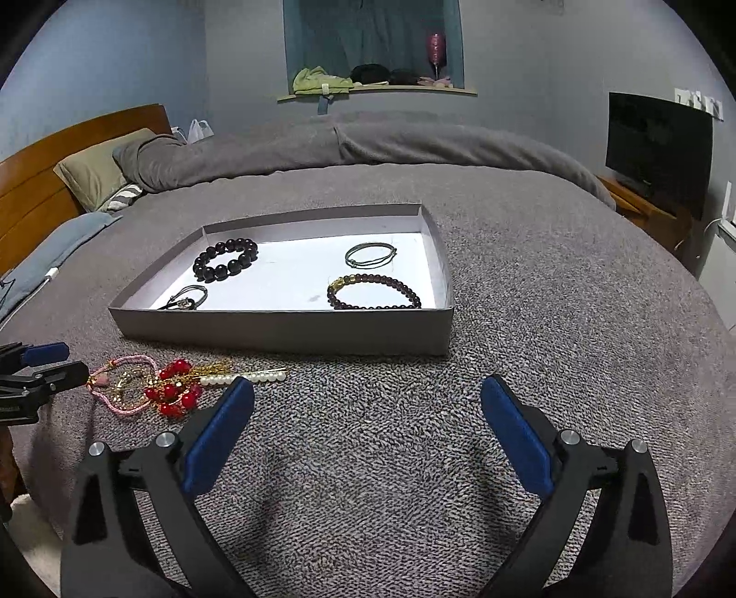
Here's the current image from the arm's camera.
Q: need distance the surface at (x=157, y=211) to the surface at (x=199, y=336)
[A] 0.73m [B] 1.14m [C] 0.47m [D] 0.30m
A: [A]
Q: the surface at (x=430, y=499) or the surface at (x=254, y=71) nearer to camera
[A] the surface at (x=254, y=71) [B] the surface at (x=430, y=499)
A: [B]
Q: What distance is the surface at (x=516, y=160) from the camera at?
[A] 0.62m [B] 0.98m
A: [A]
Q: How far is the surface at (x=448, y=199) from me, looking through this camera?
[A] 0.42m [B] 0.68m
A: [A]
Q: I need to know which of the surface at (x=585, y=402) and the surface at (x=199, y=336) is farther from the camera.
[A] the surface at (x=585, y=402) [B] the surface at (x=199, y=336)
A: [B]
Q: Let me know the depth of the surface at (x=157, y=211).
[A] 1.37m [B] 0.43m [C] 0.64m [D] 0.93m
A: [C]
